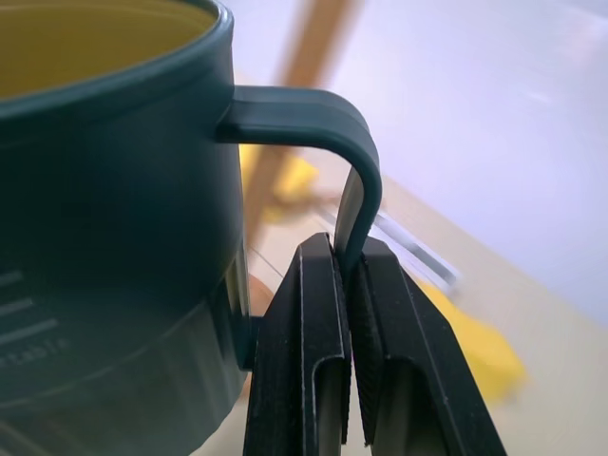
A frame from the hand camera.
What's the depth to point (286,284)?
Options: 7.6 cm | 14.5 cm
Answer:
7.6 cm
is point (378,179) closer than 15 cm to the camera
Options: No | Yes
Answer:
Yes
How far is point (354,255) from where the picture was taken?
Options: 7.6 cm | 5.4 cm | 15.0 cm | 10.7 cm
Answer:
7.6 cm
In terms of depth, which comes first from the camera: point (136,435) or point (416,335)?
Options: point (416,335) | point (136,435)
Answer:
point (416,335)
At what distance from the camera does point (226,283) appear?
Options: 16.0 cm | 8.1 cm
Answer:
8.1 cm
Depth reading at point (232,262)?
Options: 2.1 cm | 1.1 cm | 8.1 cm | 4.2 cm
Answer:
8.1 cm
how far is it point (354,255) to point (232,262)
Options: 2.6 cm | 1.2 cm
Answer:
2.6 cm
